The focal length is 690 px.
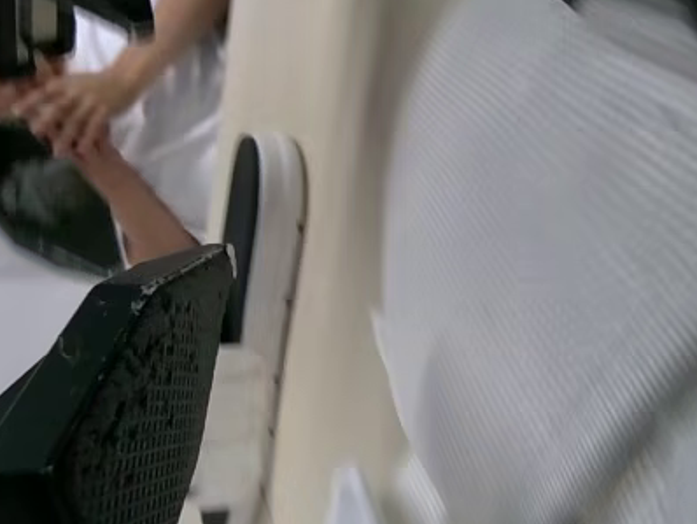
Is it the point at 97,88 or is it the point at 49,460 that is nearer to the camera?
the point at 49,460

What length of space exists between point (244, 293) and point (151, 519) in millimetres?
291

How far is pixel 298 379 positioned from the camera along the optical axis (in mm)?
319

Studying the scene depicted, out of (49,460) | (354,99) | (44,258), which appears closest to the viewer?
(49,460)

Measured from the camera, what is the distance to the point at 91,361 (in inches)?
2.61

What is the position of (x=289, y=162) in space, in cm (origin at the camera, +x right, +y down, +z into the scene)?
(-2.9, -5.0, 34.8)

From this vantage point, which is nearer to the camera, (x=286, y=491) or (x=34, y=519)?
(x=34, y=519)

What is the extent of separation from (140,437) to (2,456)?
1.4cm

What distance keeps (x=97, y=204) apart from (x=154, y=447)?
0.476ft

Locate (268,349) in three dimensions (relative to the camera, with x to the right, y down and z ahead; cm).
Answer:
(-4.0, 4.5, 36.2)

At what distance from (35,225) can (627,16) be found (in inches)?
6.89

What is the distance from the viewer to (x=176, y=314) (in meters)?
0.080

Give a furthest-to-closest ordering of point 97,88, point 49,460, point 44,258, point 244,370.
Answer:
1. point 97,88
2. point 244,370
3. point 44,258
4. point 49,460

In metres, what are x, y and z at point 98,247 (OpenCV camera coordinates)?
(-0.070, -0.004, 0.200)

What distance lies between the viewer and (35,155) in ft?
0.686

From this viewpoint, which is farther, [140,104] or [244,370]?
[140,104]

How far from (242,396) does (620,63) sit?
329 mm

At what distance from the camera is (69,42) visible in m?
0.215

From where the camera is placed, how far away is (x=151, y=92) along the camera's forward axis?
897mm

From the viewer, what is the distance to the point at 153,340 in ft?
0.243

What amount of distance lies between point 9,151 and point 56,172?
15 millimetres

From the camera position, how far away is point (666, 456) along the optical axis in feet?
0.225

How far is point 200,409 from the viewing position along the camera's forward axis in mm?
90
